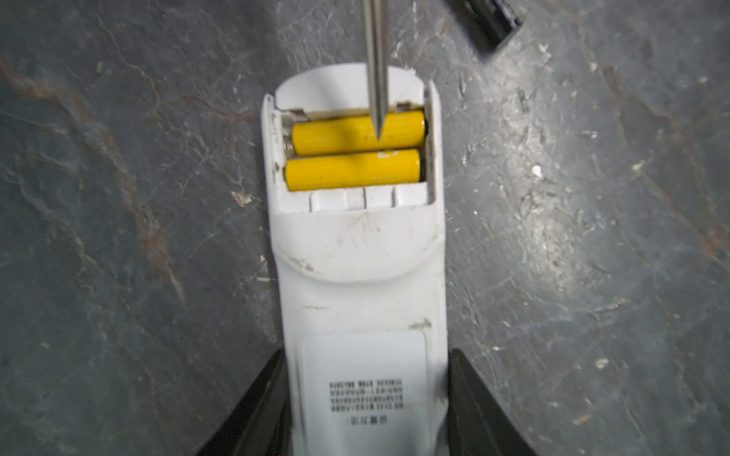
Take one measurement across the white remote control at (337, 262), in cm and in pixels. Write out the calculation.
Actual span ≈ 5.4 cm
Edges: (276, 265), (444, 257)
Apparent span = √((444 - 276)² + (265 - 257)²) = 168 px
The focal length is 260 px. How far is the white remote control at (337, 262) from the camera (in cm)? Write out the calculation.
Depth = focal length × actual span / apparent span = 260 × 5.4 / 168 = 8.4 cm
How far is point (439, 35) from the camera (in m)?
0.09
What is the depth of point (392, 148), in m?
0.08
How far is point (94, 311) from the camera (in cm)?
10.6
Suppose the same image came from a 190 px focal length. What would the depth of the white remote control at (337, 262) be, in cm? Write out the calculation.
Depth = focal length × actual span / apparent span = 190 × 5.4 / 168 = 6.1 cm
